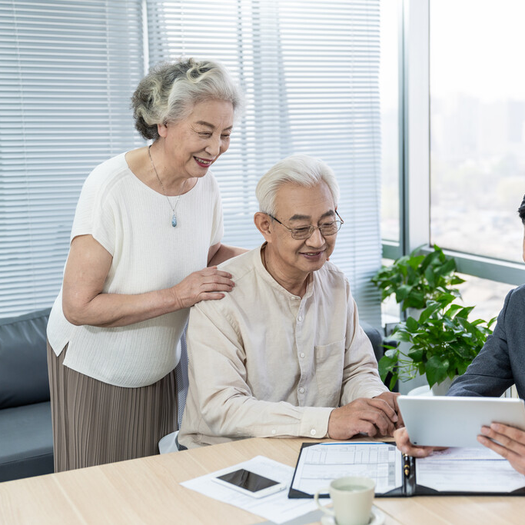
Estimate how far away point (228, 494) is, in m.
1.46
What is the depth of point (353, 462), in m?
1.59
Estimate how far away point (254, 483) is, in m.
1.51
